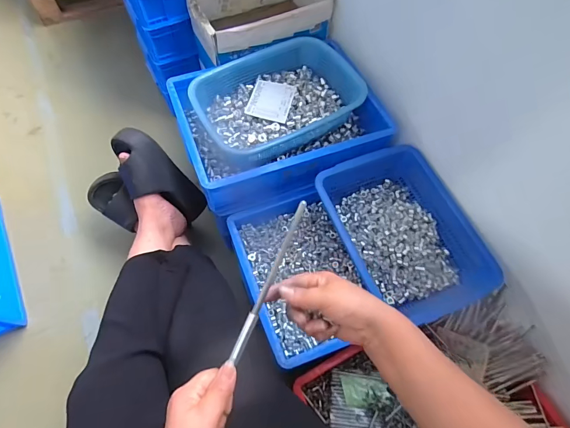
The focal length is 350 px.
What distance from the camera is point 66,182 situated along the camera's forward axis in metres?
0.99

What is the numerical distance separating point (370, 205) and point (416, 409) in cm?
41.3

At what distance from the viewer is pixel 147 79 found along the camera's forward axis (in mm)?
1250

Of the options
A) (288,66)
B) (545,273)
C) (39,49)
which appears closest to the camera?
(545,273)

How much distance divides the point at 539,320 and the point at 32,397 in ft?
3.41

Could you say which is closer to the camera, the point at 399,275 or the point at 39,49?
the point at 399,275

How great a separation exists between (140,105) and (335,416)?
115.6 cm

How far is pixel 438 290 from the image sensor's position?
0.70m

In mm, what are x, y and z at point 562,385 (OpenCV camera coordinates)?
(466, 288, 650)

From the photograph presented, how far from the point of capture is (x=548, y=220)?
0.59 m

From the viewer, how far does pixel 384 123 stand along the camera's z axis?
29.15 inches

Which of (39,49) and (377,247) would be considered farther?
(39,49)

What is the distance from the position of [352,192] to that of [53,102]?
3.387ft

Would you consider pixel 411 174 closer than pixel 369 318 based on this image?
No

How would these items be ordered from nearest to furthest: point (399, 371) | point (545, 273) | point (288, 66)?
point (399, 371)
point (545, 273)
point (288, 66)

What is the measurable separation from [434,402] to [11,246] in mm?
1001

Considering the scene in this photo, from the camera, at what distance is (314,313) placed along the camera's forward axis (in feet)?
1.45

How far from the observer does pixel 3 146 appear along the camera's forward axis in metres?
1.00

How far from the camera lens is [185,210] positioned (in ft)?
2.58

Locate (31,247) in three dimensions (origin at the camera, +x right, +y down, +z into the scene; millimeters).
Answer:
(-662, 88, 875)

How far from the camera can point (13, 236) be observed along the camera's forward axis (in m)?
0.88

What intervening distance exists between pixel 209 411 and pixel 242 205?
42.2cm

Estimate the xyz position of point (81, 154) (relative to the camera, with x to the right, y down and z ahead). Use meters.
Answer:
(-0.629, -0.184, 1.032)
